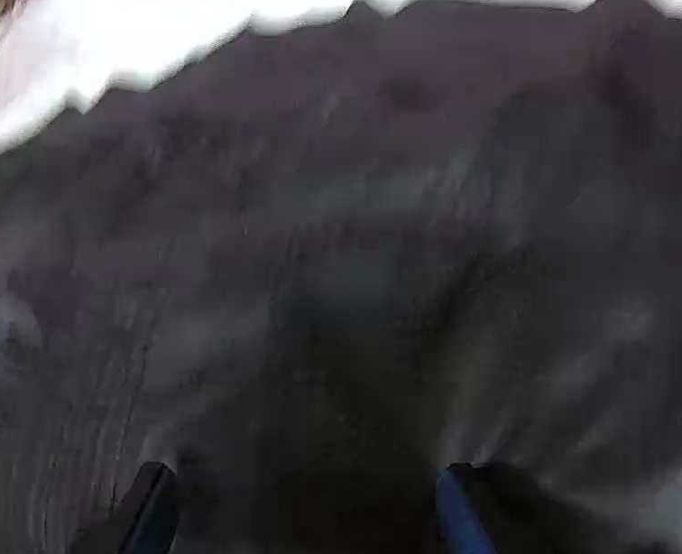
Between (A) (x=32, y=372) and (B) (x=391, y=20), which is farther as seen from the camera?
(B) (x=391, y=20)

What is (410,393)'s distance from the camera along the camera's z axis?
12.2 cm

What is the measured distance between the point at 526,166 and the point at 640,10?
0.14 m

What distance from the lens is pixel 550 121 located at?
158 mm

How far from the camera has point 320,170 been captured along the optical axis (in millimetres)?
162

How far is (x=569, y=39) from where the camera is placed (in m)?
0.20

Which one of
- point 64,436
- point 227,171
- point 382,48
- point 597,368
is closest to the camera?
point 597,368

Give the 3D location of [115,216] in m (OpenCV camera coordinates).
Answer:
(-0.083, -0.023, 0.191)

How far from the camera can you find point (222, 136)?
0.21 metres

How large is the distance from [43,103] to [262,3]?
10.03 inches

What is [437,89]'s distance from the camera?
0.18 m

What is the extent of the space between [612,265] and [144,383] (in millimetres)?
124

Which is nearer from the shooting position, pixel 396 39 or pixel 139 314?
pixel 139 314

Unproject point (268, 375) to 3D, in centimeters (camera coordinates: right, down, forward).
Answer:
(-1.7, 2.3, 12.7)

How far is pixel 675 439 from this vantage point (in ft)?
0.34

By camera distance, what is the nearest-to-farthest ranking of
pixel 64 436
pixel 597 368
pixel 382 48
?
pixel 597 368 → pixel 64 436 → pixel 382 48

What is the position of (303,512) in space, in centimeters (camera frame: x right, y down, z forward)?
(-0.8, 5.1, 11.3)

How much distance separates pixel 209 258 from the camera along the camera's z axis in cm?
15.5

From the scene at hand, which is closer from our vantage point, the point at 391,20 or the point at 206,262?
the point at 206,262

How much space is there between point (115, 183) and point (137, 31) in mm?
446

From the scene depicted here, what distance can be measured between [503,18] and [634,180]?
0.416ft

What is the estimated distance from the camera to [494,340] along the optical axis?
12.5cm

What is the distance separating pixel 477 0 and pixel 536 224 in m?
0.16
